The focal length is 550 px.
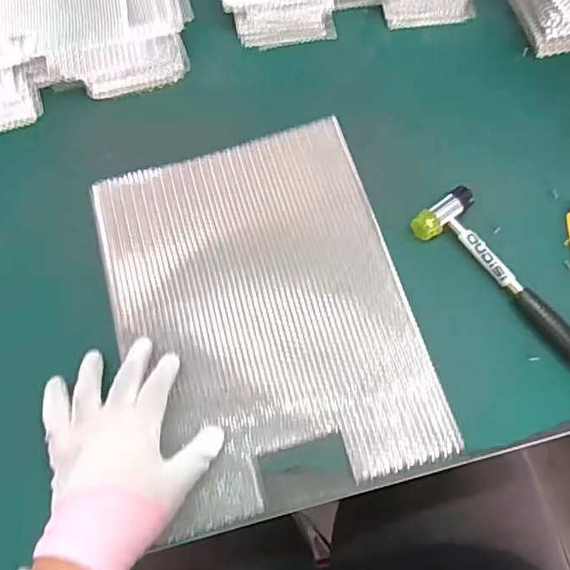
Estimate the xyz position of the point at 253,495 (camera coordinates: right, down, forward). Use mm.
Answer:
(-25, 165, 431)

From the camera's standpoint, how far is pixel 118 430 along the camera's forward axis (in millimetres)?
391

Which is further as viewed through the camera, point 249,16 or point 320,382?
point 249,16

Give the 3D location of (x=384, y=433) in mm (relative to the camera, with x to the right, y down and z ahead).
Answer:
(81, 120, 441)

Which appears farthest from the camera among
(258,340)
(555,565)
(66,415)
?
(555,565)

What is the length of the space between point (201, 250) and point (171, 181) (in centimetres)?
7.8

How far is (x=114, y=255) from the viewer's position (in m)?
0.505

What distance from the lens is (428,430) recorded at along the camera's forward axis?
1.425 feet

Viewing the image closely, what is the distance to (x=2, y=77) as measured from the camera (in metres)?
0.544

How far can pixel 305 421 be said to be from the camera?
0.451m

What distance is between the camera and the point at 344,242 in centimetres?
50.8

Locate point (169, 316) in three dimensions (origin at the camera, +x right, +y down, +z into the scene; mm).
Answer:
(-104, 29, 494)

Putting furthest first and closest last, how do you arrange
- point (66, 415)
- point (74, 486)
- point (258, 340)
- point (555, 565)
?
point (555, 565)
point (258, 340)
point (66, 415)
point (74, 486)

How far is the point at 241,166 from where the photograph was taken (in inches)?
21.13

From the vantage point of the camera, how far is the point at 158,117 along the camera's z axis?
23.57 inches

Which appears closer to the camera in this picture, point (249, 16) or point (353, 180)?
point (353, 180)

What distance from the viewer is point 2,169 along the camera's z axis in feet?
1.839

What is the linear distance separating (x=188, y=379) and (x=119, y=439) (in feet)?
0.323

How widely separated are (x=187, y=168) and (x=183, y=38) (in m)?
0.154

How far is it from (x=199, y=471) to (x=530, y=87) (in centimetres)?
50.8

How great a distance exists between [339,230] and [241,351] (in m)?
0.145

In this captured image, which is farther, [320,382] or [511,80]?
[511,80]

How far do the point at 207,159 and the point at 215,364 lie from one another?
20.3 centimetres
